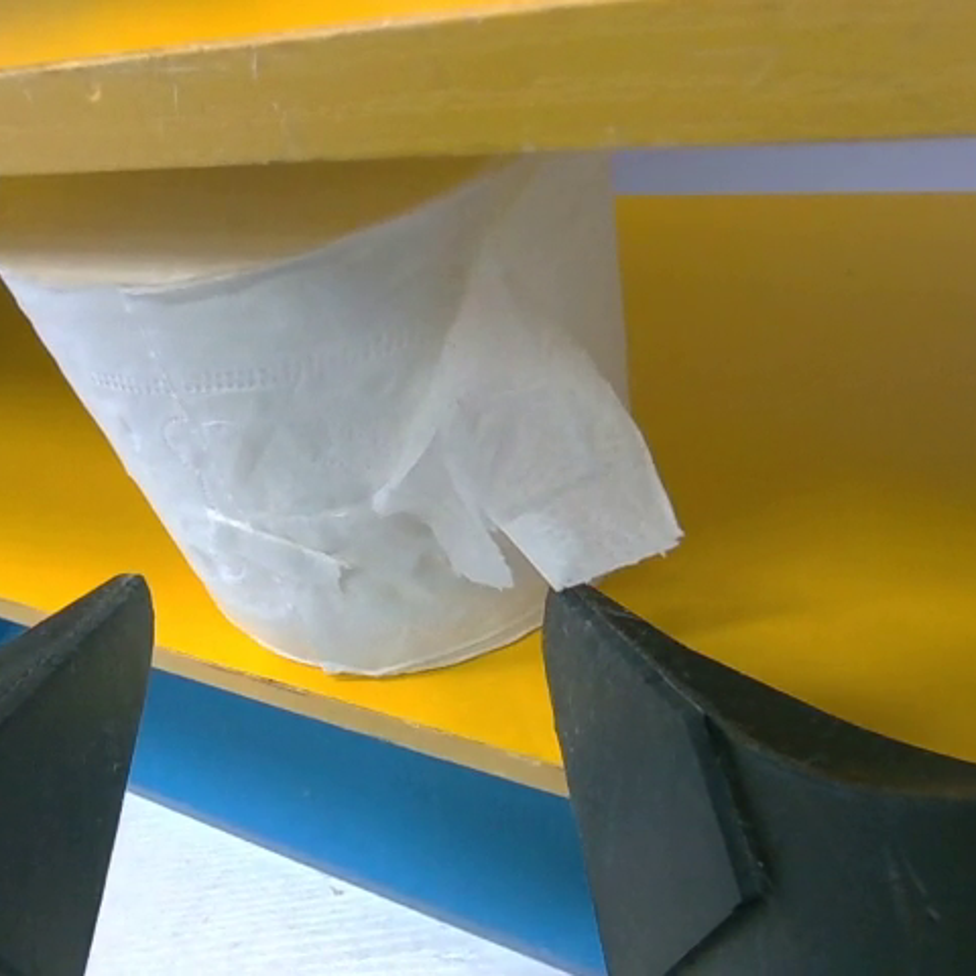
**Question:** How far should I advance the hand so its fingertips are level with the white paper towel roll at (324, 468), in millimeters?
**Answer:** ~9mm

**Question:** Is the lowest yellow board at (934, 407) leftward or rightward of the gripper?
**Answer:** right

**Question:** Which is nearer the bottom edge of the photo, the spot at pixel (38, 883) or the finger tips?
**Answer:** the spot at pixel (38, 883)

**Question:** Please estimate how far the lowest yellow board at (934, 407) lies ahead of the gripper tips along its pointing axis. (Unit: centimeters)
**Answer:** ~5.8cm

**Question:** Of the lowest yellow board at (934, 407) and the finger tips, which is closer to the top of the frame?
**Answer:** the lowest yellow board at (934, 407)

